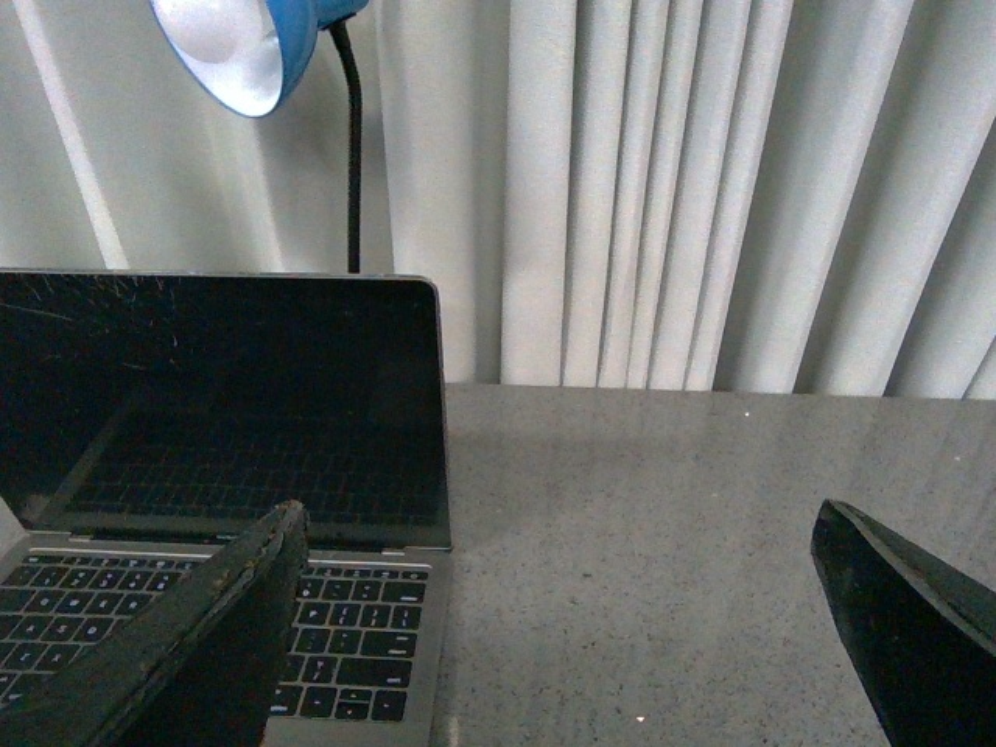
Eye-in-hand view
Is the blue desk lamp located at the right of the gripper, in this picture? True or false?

false

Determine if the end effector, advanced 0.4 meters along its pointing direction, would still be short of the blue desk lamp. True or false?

false

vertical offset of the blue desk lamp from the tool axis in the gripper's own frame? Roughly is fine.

Roughly 0.06 meters up.

